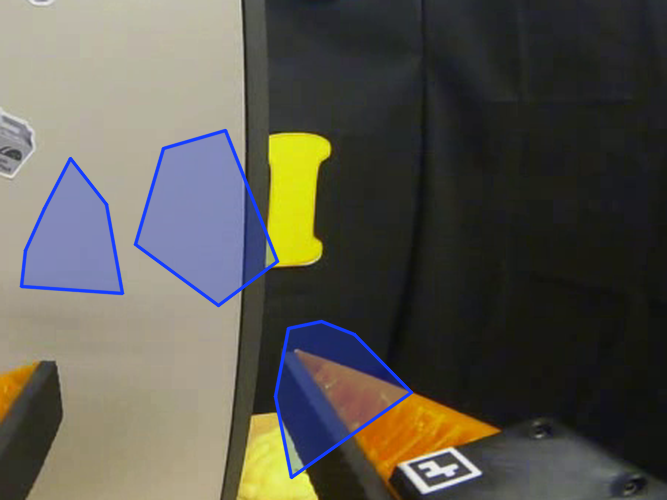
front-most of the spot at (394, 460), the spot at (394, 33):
spot at (394, 460)
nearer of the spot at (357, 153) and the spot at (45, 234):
spot at (45, 234)
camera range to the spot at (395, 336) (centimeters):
130.9
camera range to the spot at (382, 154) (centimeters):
111.7
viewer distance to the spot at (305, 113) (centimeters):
97.6
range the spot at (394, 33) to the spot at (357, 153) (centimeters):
35.2
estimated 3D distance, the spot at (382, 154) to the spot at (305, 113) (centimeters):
23.8
